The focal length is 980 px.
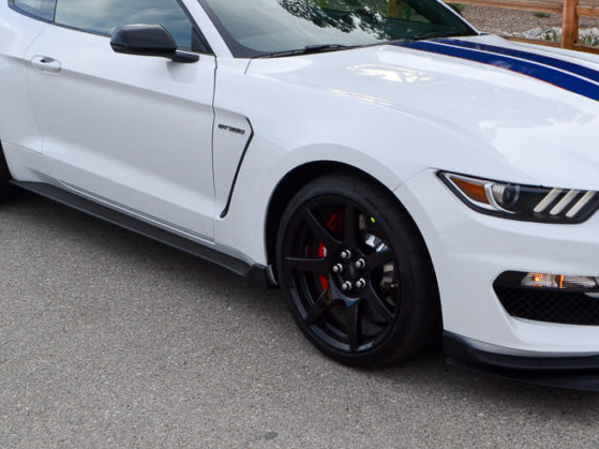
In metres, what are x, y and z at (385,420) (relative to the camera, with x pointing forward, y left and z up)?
(3.40, -0.30, -0.68)

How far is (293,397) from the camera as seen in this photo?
3.59 meters

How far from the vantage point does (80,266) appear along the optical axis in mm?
4995

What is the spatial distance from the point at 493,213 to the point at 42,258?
9.04 ft

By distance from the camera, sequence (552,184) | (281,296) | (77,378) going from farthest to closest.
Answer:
(281,296)
(77,378)
(552,184)

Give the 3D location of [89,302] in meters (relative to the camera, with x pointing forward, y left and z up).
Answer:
(4.52, 0.95, -0.35)

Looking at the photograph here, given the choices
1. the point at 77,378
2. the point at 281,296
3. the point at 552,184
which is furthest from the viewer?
the point at 281,296

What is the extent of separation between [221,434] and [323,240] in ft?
2.65

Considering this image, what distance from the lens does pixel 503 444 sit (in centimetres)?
322

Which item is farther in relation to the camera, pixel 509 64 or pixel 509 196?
pixel 509 64

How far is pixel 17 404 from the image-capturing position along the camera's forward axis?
3.59 meters

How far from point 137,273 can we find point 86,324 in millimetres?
627

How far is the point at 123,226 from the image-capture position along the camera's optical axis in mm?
4672

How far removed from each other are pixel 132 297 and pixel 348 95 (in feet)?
5.06

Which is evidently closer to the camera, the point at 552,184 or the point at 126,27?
the point at 552,184

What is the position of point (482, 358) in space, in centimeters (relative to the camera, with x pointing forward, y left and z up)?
(330, -62, -45)

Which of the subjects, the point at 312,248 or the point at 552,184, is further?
the point at 312,248

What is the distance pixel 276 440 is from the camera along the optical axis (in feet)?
10.8

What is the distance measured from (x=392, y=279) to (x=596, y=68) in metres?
1.42

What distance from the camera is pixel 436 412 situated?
3449mm

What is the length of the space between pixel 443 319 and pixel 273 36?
155 centimetres

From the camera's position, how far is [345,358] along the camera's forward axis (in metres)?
3.74

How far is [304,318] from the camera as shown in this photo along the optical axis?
3853mm
